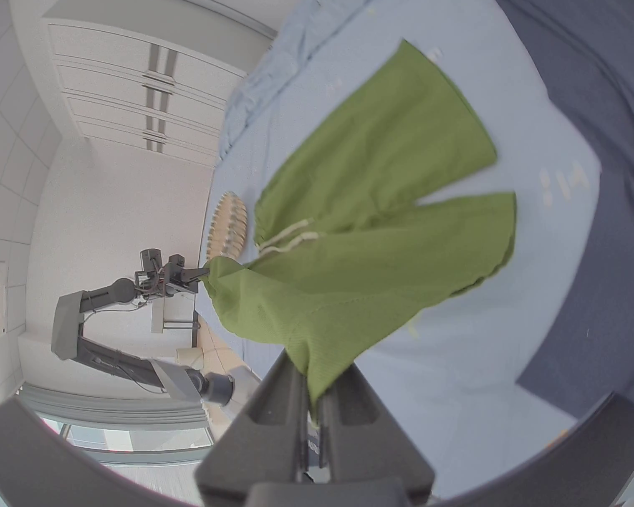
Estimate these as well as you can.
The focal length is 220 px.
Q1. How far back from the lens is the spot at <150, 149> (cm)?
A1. The spot at <150, 149> sits about 186.4 cm away.

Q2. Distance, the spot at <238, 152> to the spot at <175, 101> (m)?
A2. Close to 1.033 m.

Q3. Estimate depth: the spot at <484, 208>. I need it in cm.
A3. Its depth is about 17.6 cm.

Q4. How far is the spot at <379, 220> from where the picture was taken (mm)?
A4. It's roughly 274 mm from the lens.

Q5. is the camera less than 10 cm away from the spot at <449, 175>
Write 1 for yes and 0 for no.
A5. 0

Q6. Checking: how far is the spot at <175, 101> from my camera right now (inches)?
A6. Roughly 47.9 in from the viewpoint.

